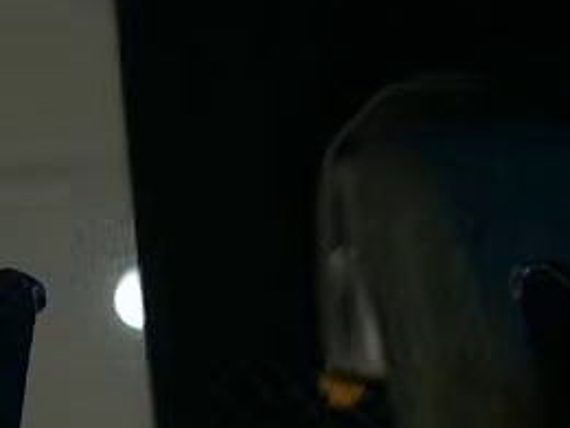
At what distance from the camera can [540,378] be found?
0.110 metres

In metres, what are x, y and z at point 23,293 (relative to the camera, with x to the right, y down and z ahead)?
(-0.030, 0.009, 0.102)

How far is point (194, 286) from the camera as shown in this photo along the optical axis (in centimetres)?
52.4

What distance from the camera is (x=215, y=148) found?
50.6 cm

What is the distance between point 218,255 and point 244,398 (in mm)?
87

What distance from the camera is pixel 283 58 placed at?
0.489 meters

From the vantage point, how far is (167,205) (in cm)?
51.9

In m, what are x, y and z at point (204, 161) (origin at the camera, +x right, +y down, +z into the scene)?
(-0.046, -0.030, 0.509)

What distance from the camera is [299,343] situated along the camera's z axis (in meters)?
0.523

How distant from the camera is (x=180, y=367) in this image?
0.533m

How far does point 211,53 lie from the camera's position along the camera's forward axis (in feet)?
1.623

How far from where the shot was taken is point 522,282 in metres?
0.112

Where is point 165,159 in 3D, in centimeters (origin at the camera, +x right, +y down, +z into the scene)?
(-7.0, -3.2, 51.4)
